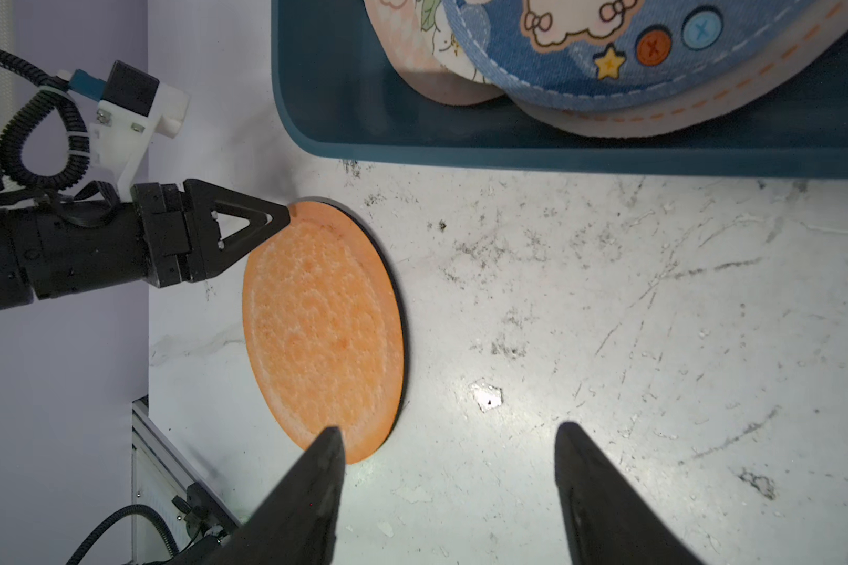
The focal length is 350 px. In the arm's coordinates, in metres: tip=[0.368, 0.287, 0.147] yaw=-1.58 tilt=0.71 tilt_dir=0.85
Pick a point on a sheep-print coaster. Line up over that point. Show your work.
Sheep-print coaster: at (595, 23)
Going straight down, the gripper lands at: (571, 336)
Error right in the picture: about 0.018 m
Error up in the picture: about 0.141 m
Picture right, in the arm's axes = (cos(yaw), sin(yaw)) = (cos(-1.58), sin(-1.58)) = (-0.009, -1.000)
Picture up, in the arm's axes = (-sin(yaw), cos(yaw)) = (1.000, -0.009)
Move = error right * picture right + error up * picture up = 0.018 * (-0.009, -1.000) + 0.141 * (1.000, -0.009) = (0.141, -0.019) m
Target = tip + move = (0.368, 0.287) + (0.141, -0.019) = (0.509, 0.268) m
Length of the move = sqrt(0.141^2 + (-0.019)^2) = 0.142 m
Lined up already (within 0.02 m)? 0.142 >= 0.02, so no
